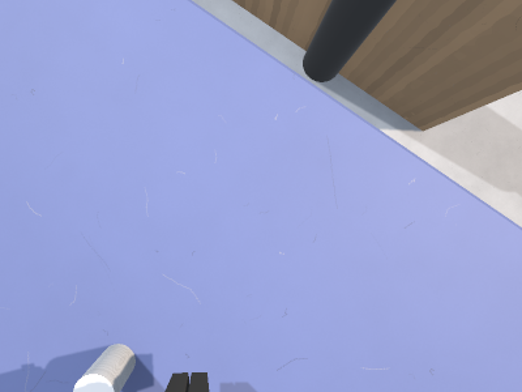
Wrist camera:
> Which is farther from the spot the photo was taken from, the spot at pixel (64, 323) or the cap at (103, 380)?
spot at pixel (64, 323)
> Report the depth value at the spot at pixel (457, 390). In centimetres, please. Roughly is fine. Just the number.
17
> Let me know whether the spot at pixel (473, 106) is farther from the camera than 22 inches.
yes
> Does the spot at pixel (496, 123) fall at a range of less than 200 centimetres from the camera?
yes
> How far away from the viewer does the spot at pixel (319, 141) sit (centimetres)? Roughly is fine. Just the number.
17
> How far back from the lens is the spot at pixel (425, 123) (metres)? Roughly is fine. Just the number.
0.86
